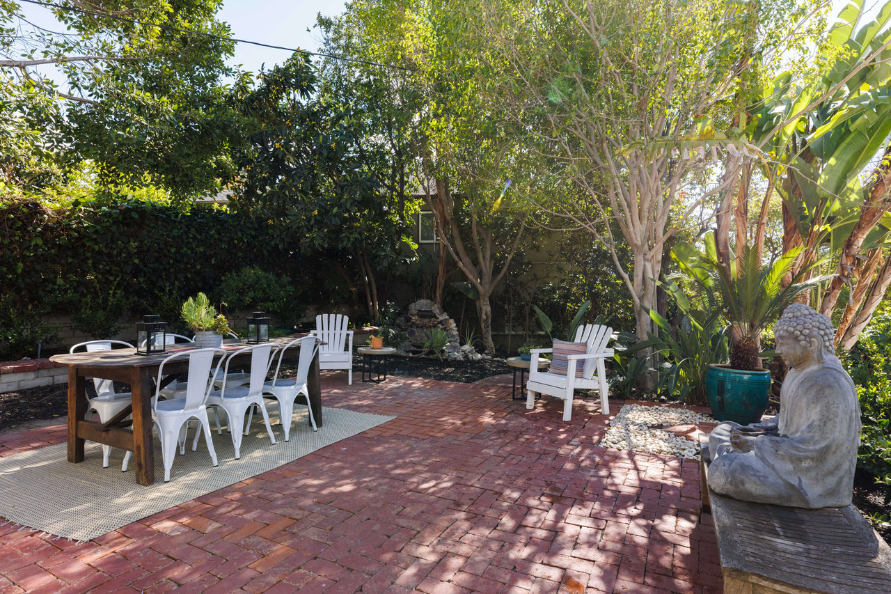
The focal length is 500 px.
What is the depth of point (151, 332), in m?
4.04
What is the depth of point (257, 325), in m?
4.77
